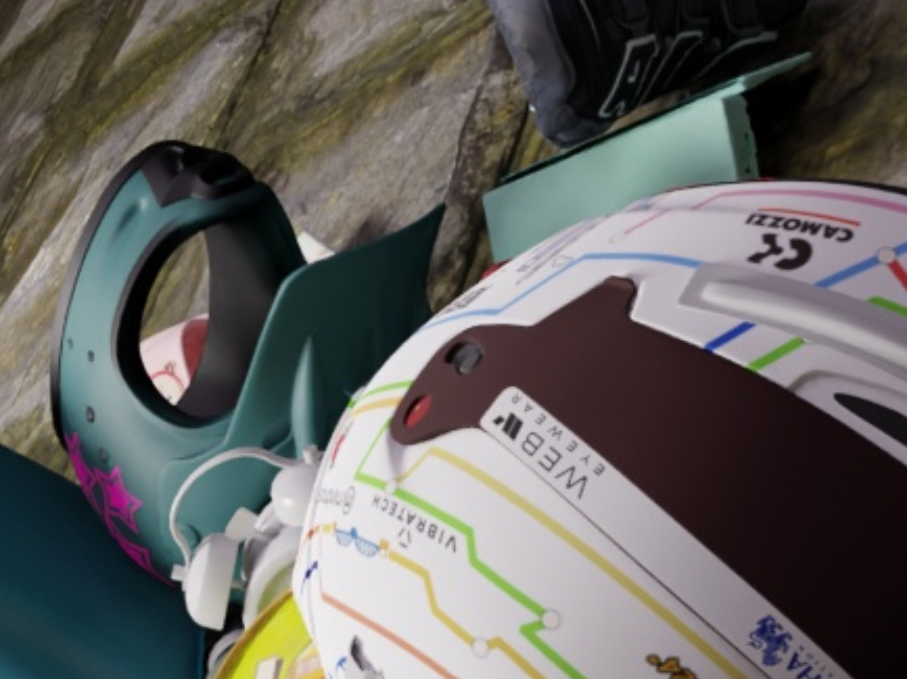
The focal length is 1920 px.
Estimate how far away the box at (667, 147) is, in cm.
105.7
